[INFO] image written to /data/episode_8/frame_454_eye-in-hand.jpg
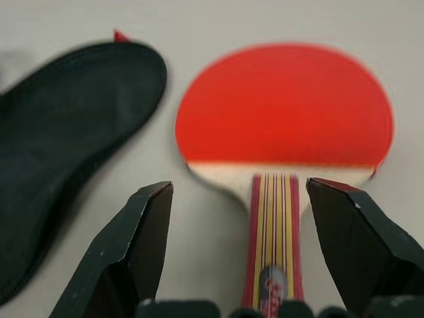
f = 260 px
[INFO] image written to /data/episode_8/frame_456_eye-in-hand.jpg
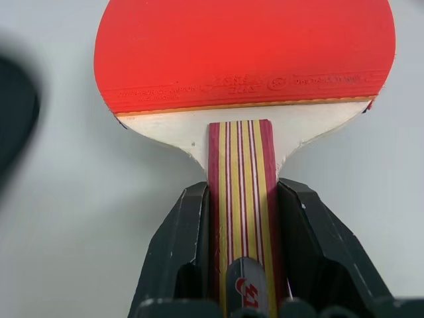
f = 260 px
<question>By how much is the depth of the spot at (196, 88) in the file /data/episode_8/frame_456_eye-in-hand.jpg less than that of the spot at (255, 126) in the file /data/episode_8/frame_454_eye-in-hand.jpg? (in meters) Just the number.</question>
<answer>0.064</answer>
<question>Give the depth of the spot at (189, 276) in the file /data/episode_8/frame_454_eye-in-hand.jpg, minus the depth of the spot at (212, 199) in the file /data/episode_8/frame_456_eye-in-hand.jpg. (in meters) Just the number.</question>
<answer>0.048</answer>
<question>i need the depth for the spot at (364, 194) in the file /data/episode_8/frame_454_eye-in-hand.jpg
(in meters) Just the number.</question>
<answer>0.077</answer>
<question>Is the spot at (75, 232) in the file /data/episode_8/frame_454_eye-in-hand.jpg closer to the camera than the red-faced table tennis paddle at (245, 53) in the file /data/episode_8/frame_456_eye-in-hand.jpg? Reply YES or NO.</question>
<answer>NO</answer>
